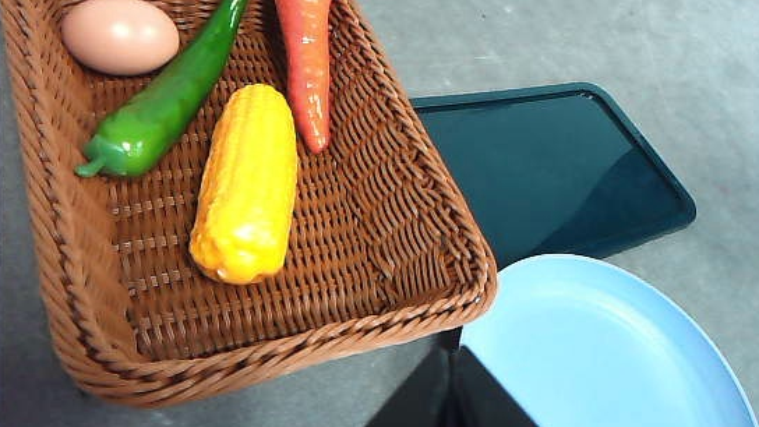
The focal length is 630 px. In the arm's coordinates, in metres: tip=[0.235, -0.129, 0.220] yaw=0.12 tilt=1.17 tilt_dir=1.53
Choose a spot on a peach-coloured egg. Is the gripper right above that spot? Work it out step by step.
Peach-coloured egg: pixel (119, 34)
Going straight down, the gripper lands: below the picture
Gap right in the picture ≈ -0.147 m
Gap up in the picture ≈ 0.251 m
Picture right, in the arm's axes = (cos(yaw), sin(yaw)) = (cos(0.12), sin(0.12)) = (0.993, 0.120)
Picture up, in the arm's axes = (-sin(yaw), cos(yaw)) = (-0.120, 0.993)
Move = gap right × picture right + gap up × picture up = -0.147 × (0.993, 0.120) + 0.251 × (-0.120, 0.993) = (-0.176, 0.232) m
Target = tip + move = (0.235, -0.129) + (-0.176, 0.232) = (0.059, 0.103) m
Distance to move = √((-0.176)² + 0.232²) = 0.291 m
Lined up (within 0.02 m)? 0.291 ≥ 0.02, so no
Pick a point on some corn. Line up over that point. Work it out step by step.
Corn: pixel (246, 183)
Going straight down, the gripper lands: below the picture
Gap right in the picture ≈ -0.059 m
Gap up in the picture ≈ 0.160 m
Picture right, in the arm's axes = (cos(yaw), sin(yaw)) = (cos(0.12), sin(0.12)) = (0.993, 0.120)
Picture up, in the arm's axes = (-sin(yaw), cos(yaw)) = (-0.120, 0.993)
Move = gap right × picture right + gap up × picture up = -0.059 × (0.993, 0.120) + 0.160 × (-0.120, 0.993) = (-0.078, 0.152) m
Target = tip + move = (0.235, -0.129) + (-0.078, 0.152) = (0.157, 0.023) m
Distance to move = √((-0.078)² + 0.152²) = 0.171 m
Already lined up (within 0.02 m)? 0.171 ≥ 0.02, so no
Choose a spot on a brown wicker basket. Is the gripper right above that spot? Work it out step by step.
Brown wicker basket: pixel (35, 155)
Going straight down, the gripper lands: below the picture
Gap right in the picture ≈ -0.142 m
Gap up in the picture ≈ 0.140 m
Picture right, in the arm's axes = (cos(yaw), sin(yaw)) = (cos(0.12), sin(0.12)) = (0.993, 0.120)
Picture up, in the arm's axes = (-sin(yaw), cos(yaw)) = (-0.120, 0.993)
Move = gap right × picture right + gap up × picture up = -0.142 × (0.993, 0.120) + 0.140 × (-0.120, 0.993) = (-0.158, 0.122) m
Target = tip + move = (0.235, -0.129) + (-0.158, 0.122) = (0.077, -0.007) m
Distance to move = √((-0.158)² + 0.122²) = 0.200 m
Lined up (within 0.02 m)? 0.200 ≥ 0.02, so no
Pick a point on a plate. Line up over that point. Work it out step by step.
Plate: pixel (621, 406)
Going straight down, the gripper lands: below the picture
Gap right in the picture ≈ 0.182 m
Gap up in the picture ≈ 0.124 m
Picture right, in the arm's axes = (cos(yaw), sin(yaw)) = (cos(0.12), sin(0.12)) = (0.993, 0.120)
Picture up, in the arm's axes = (-sin(yaw), cos(yaw)) = (-0.120, 0.993)
Move = gap right × picture right + gap up × picture up = 0.182 × (0.993, 0.120) + 0.124 × (-0.120, 0.993) = (0.166, 0.145) m
Target = tip + move = (0.235, -0.129) + (0.166, 0.145) = (0.401, 0.016) m
Distance to move = √(0.166² + 0.145²) = 0.220 m
Already lined up (within 0.02 m)? 0.220 ≥ 0.02, so no
